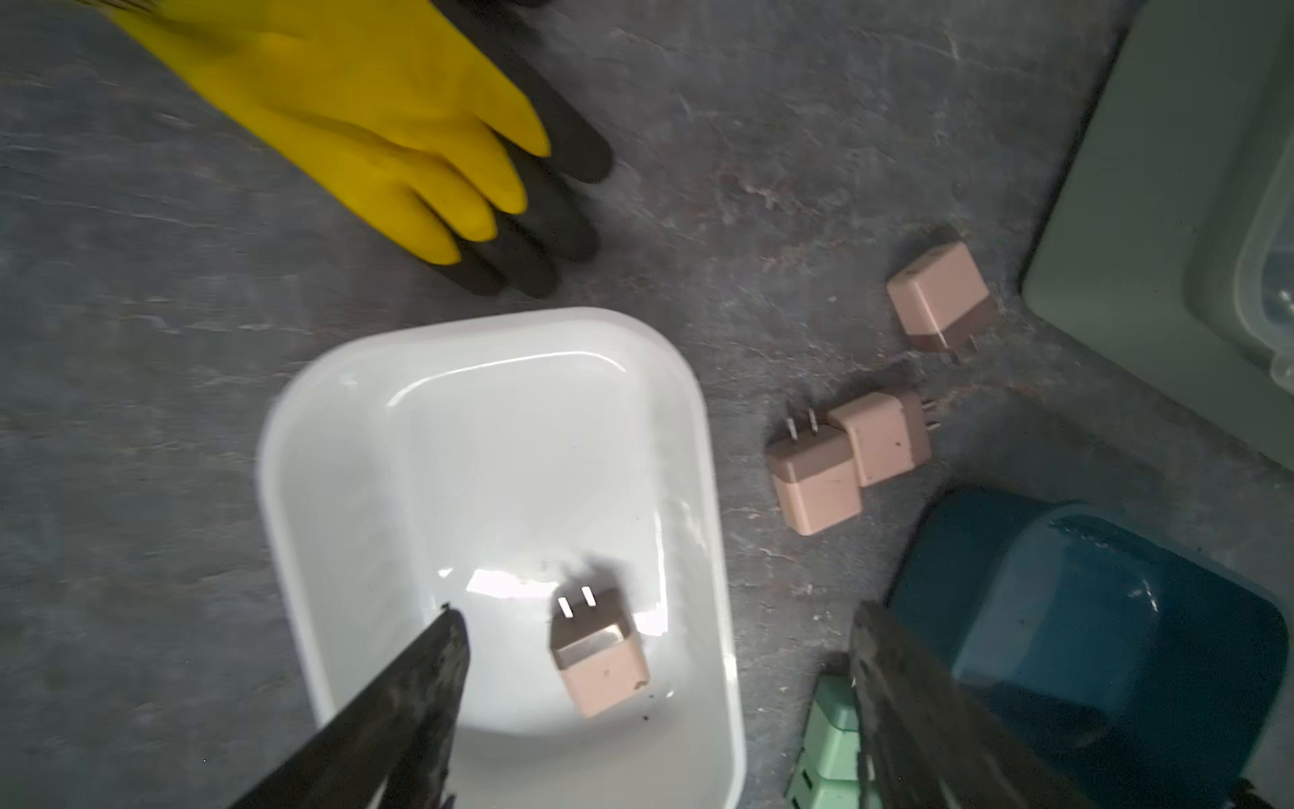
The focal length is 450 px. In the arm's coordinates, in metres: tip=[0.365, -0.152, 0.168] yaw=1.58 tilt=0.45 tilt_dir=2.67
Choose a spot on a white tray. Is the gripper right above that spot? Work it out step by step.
White tray: pixel (487, 459)
Spot straight below the gripper: (590, 473)
Offset right in the image ~ -0.052 m
Offset up in the image ~ 0.009 m
Image right, in the arm's axes = (cos(yaw), sin(yaw)) = (cos(1.58), sin(1.58)) = (-0.009, 1.000)
Image up, in the arm's axes = (-sin(yaw), cos(yaw)) = (-1.000, -0.009)
Move = offset right * image right + offset up * image up = -0.052 * (-0.009, 1.000) + 0.009 * (-1.000, -0.009) = (-0.009, -0.052) m
Target = tip + move = (0.365, -0.152) + (-0.009, -0.052) = (0.356, -0.204) m
Length of the move = sqrt((-0.009)**2 + (-0.052)**2) = 0.053 m
Lined up (within 0.02 m)? 0.053 >= 0.02, so no
